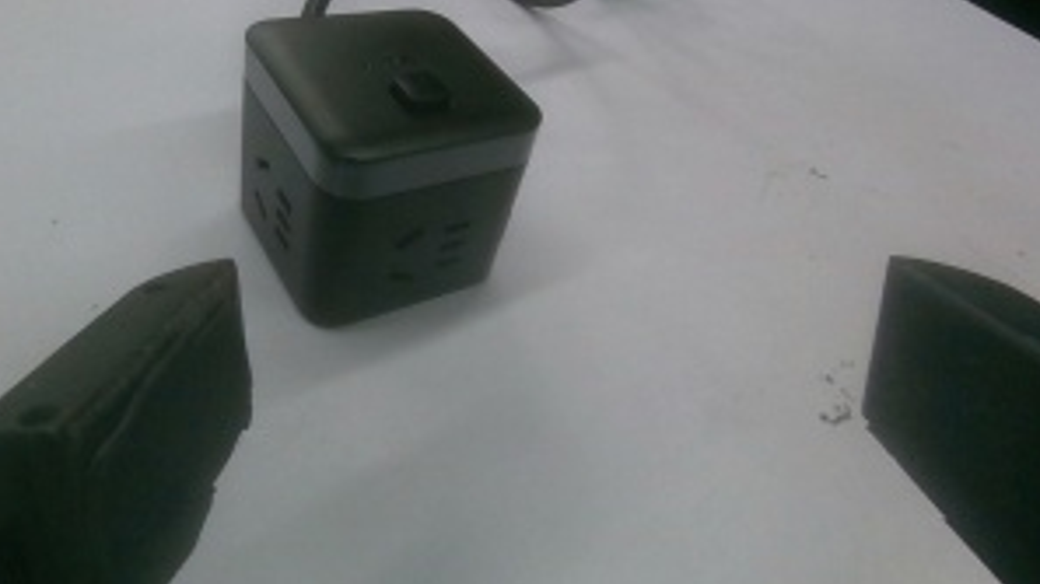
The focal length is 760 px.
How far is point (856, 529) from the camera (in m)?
0.19
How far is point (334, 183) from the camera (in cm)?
16.6
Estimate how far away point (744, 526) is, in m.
0.18
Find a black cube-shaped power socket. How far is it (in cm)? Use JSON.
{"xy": [386, 117], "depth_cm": 17.1}
